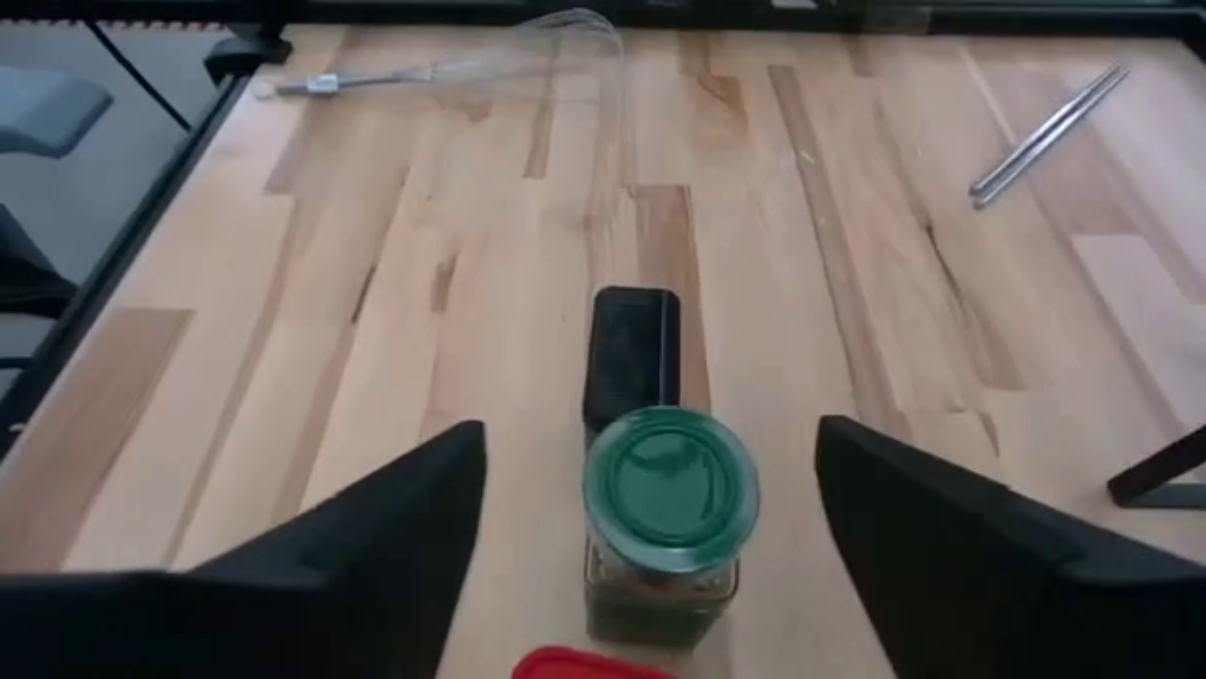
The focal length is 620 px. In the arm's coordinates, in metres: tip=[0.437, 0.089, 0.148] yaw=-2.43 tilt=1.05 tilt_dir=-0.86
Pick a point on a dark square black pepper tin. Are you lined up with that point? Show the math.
Dark square black pepper tin: pixel (632, 353)
Where the gripper would land if it went straight down: (642, 544)
Gap right in the image ≈ 0.001 m
Gap up in the image ≈ 0.073 m
Image right, in the arm's axes = (cos(yaw), sin(yaw)) = (cos(-2.43), sin(-2.43)) = (-0.757, -0.653)
Image up, in the arm's axes = (-sin(yaw), cos(yaw)) = (0.653, -0.757)
Move = gap right · image right + gap up · image up = 0.001 · (-0.757, -0.653) + 0.073 · (0.653, -0.757) = (0.047, -0.056) m
Target = tip + move = (0.437, 0.089) + (0.047, -0.056) = (0.484, 0.033) m
Length of the move = √(0.047² + (-0.056)²) = 0.073 m
Lined up (within 0.02 m)? 0.073 ≥ 0.02, so no
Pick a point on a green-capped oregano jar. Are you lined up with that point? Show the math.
Green-capped oregano jar: pixel (669, 498)
Where the gripper would land if it went straight down: (642, 544)
Gap right in the image ≈ 0.007 m
Gap up in the image ≈ 0.011 m
Image right, in the arm's axes = (cos(yaw), sin(yaw)) = (cos(-2.43), sin(-2.43)) = (-0.757, -0.653)
Image up, in the arm's axes = (-sin(yaw), cos(yaw)) = (0.653, -0.757)
Move = gap right · image right + gap up · image up = 0.007 · (-0.757, -0.653) + 0.011 · (0.653, -0.757) = (0.002, -0.013) m
Target = tip + move = (0.437, 0.089) + (0.002, -0.013) = (0.439, 0.076) m
Length of the move = √(0.002² + (-0.013)²) = 0.013 m
Lined up (within 0.02 m)? 0.013 < 0.02, so yes
